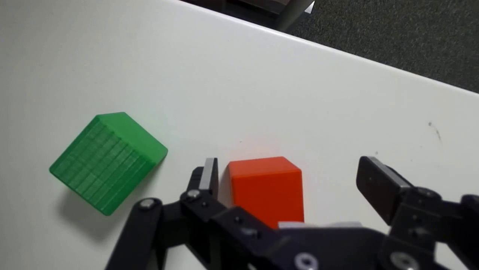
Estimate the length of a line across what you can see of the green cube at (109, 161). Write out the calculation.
Physical span ≈ 4.8 cm
Endpoints: (79, 134), (136, 185)
Span in the image = √((136 - 79)² + (185 - 134)²) = 76 px
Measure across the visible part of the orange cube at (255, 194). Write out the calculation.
Physical span ≈ 5.0 cm
Endpoints: (230, 197), (302, 189)
Span in the image = √((302 - 230)² + (197 - 189)²) = 72 px
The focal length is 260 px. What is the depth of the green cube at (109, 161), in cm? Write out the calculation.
Depth = focal length · physical span / span in the image = 260 · 4.8 / 76 = 16.4 cm
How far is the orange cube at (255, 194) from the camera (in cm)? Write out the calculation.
Depth = focal length · physical span / span in the image = 260 · 5.0 / 72 = 18.1 cm
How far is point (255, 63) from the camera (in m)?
0.216
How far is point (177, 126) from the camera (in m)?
0.216
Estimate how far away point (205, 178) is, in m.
0.131
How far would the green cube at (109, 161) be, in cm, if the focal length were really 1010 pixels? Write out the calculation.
Depth = focal length · physical span / span in the image = 1010 · 4.8 / 76 = 63.8 cm
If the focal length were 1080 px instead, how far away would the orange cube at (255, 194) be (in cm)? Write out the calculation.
Depth = focal length · physical span / span in the image = 1080 · 5.0 / 72 = 75.0 cm
